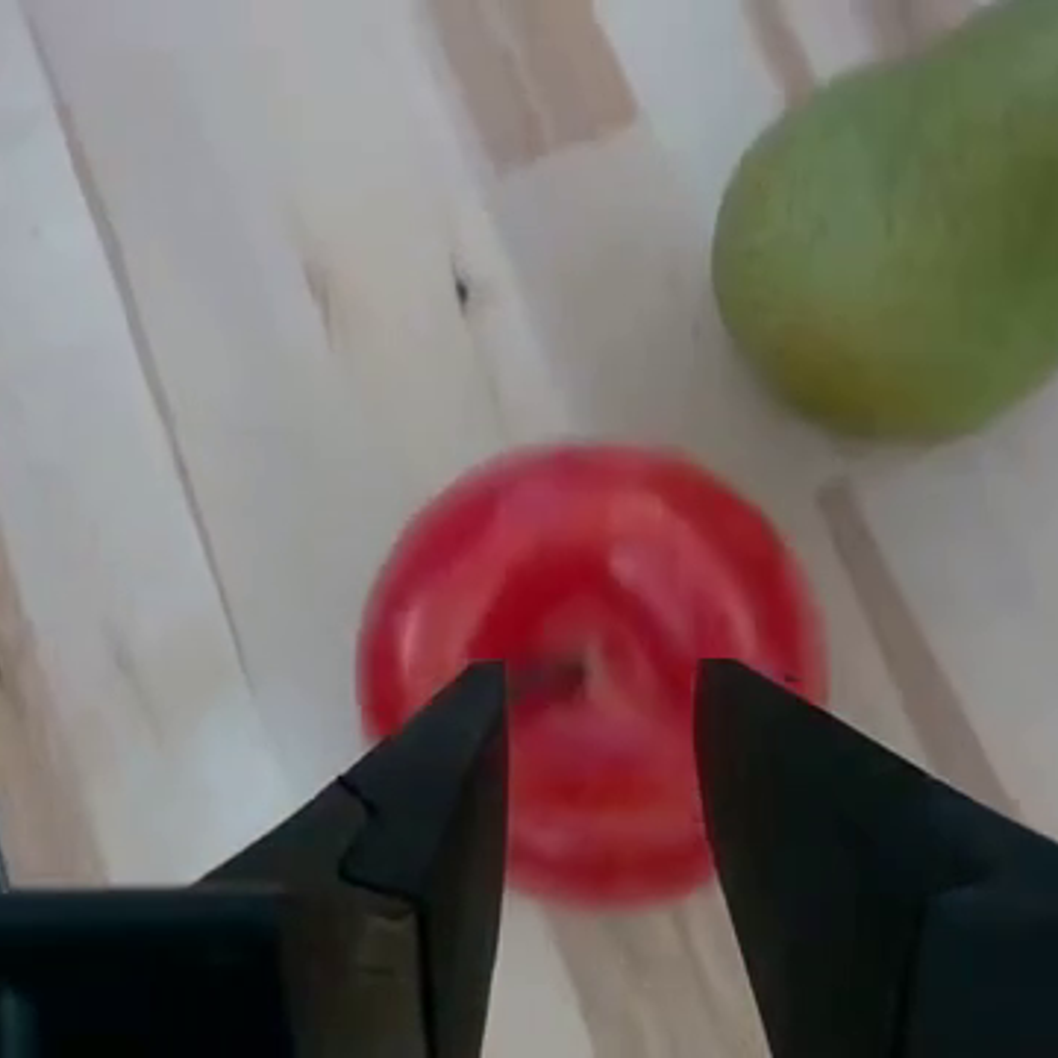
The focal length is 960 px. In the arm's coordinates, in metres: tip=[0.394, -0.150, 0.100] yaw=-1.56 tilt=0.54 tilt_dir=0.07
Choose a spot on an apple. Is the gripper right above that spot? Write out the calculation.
Apple: pixel (589, 662)
Spot straight below the gripper: (587, 709)
Error right in the image ~ 0.001 m
Error up in the image ~ 0.007 m
Image right, in the arm's axes = (cos(yaw), sin(yaw)) = (cos(-1.56), sin(-1.56)) = (0.011, -1.000)
Image up, in the arm's axes = (-sin(yaw), cos(yaw)) = (1.000, 0.011)
Move = error right * image right + error up * image up = 0.001 * (0.011, -1.000) + 0.007 * (1.000, 0.011) = (0.007, -0.001) m
New position = tip + move = (0.394, -0.150) + (0.007, -0.001) = (0.401, -0.151) m
Length of the move = sqrt(0.007**2 + (-0.001)**2) = 0.007 m
Lined up (within 0.02 m)? 0.007 < 0.02, so yes
